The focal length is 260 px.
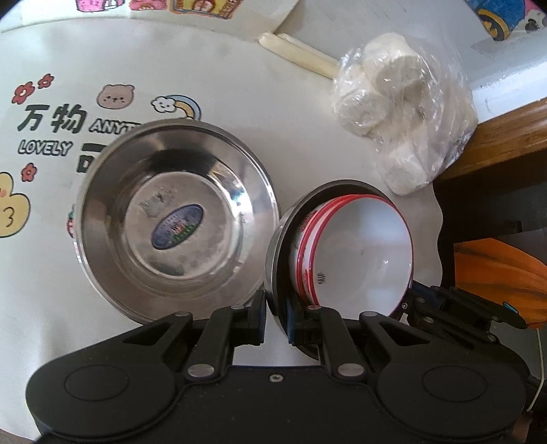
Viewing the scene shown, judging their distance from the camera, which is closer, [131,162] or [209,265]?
[131,162]

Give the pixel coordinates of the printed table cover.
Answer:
(51,120)

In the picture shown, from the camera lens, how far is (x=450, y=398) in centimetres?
4.1

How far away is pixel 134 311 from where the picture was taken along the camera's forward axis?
6.16 inches

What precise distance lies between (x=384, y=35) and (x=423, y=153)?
15.3 cm

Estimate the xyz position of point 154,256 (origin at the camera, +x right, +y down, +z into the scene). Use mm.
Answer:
(-98, 19, 190)

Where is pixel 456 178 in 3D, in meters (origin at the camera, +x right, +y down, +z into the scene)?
(0.335, -0.102, 0.378)

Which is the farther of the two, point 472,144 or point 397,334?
point 472,144

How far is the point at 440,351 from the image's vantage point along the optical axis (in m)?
0.060

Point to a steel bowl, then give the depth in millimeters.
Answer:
(178,219), 203 millimeters

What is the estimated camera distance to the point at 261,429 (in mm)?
40

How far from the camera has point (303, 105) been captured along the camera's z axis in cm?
29.3

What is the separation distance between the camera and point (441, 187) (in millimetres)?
417

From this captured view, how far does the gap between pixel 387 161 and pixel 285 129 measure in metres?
0.141

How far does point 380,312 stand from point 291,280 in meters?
0.074

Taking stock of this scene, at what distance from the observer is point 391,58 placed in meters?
0.203

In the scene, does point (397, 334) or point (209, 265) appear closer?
point (397, 334)

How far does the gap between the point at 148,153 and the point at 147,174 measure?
1.8 cm

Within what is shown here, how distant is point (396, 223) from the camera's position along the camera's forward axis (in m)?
0.162
